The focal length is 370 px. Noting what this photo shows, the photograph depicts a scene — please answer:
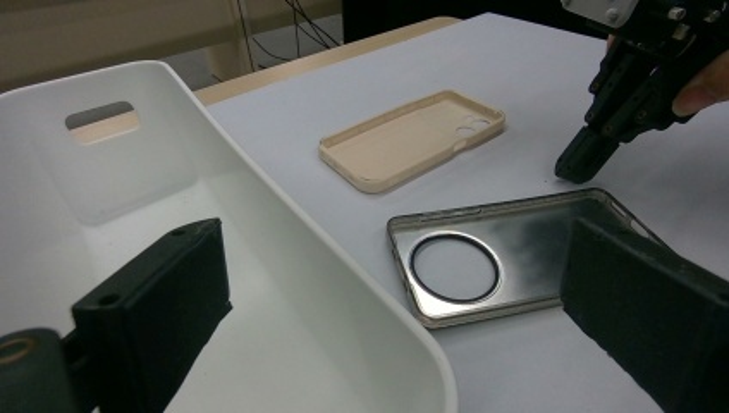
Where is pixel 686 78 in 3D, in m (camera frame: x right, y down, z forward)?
(0.187, -0.075, 0.214)

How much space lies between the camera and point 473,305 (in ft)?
0.700

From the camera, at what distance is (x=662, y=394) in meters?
0.068

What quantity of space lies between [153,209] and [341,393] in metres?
0.197

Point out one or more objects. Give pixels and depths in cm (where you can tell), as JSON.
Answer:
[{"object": "white bin", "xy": [284, 224], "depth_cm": 14.9}, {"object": "beige case", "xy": [413, 136], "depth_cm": 34.9}, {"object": "clear case", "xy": [516, 250]}]

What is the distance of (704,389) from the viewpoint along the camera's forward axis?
6.1 cm

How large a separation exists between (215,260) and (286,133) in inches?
11.43

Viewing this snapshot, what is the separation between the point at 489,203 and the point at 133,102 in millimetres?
258

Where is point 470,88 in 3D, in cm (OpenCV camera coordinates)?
(11.9, -13.4, 42.0)

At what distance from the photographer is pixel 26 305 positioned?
21.9 centimetres

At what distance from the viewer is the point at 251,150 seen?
34.0 centimetres

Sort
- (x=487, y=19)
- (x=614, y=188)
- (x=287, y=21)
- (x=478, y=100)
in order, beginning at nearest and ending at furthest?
(x=614, y=188)
(x=478, y=100)
(x=487, y=19)
(x=287, y=21)

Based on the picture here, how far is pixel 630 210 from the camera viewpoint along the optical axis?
0.270 m

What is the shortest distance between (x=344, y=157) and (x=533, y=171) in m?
0.159

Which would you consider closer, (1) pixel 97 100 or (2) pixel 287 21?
(1) pixel 97 100

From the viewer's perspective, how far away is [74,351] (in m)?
0.059

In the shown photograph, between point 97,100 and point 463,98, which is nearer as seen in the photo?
point 97,100

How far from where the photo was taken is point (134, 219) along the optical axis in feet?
0.882
